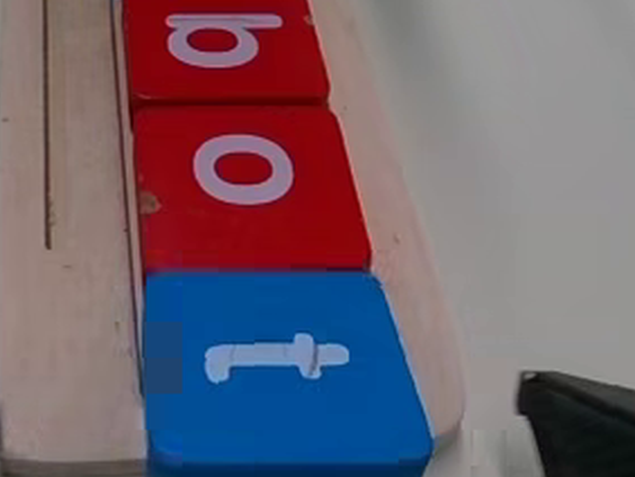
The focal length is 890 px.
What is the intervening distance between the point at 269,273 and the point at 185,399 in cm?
2.2

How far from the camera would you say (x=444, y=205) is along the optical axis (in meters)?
0.148

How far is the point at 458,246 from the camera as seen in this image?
0.143 meters

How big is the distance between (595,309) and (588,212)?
0.020 metres

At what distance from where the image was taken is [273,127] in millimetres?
129

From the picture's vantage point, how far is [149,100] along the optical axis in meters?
0.129

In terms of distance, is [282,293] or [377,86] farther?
[377,86]

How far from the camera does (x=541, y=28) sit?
0.182 meters

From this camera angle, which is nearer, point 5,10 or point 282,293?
point 282,293

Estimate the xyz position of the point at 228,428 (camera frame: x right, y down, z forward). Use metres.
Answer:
(-0.010, 0.020, 0.094)

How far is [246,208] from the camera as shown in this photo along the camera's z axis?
118mm

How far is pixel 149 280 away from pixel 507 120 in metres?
0.081

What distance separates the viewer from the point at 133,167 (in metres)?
0.121

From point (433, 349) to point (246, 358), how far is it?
33 millimetres

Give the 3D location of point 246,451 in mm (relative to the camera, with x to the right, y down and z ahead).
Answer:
(-7, 23, 93)

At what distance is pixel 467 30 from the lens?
0.583 feet

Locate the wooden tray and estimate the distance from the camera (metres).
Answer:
(61,345), 0.109 metres
